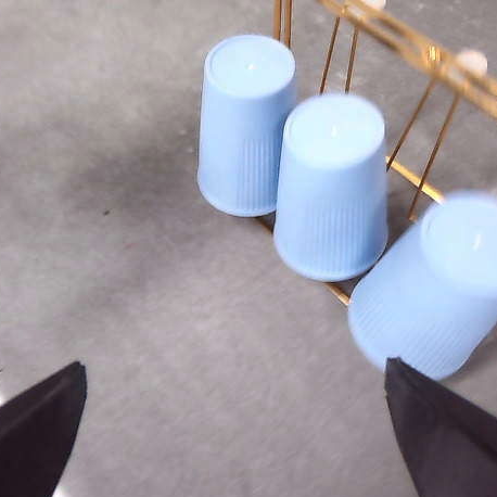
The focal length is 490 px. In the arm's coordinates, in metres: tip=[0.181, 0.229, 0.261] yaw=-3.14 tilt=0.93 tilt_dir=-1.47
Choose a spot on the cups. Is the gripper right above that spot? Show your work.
Cups: at (246, 107)
Going straight down, the gripper lands at: (281, 492)
Gap right in the image ~ -0.006 m
Gap up in the image ~ 0.194 m
Image right, in the arm's axes = (cos(yaw), sin(yaw)) = (cos(-3.14), sin(-3.14)) = (-1.000, -0.002)
Image up, in the arm's axes = (-sin(yaw), cos(yaw)) = (0.002, -1.000)
Move = gap right * image right + gap up * image up = -0.006 * (-1.000, -0.002) + 0.194 * (0.002, -1.000) = (0.006, -0.194) m
New position = tip + move = (0.181, 0.229) + (0.006, -0.194) = (0.187, 0.035) m
Distance to move = sqrt(0.006**2 + (-0.194)**2) = 0.194 m
Lined up (within 0.02 m)? 0.194 >= 0.02, so no
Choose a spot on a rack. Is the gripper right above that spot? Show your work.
Rack: at (488, 92)
Going straight down, the gripper lands at: (281, 492)
Gap right in the image ~ 0.127 m
Gap up in the image ~ 0.178 m
Image right, in the arm's axes = (cos(yaw), sin(yaw)) = (cos(-3.14), sin(-3.14)) = (-1.000, -0.002)
Image up, in the arm's axes = (-sin(yaw), cos(yaw)) = (0.002, -1.000)
Move = gap right * image right + gap up * image up = 0.127 * (-1.000, -0.002) + 0.178 * (0.002, -1.000) = (-0.127, -0.178) m
New position = tip + move = (0.181, 0.229) + (-0.127, -0.178) = (0.054, 0.051) m
Distance to move = sqrt((-0.127)**2 + (-0.178)**2) = 0.219 m
Lined up (within 0.02 m)? 0.219 >= 0.02, so no
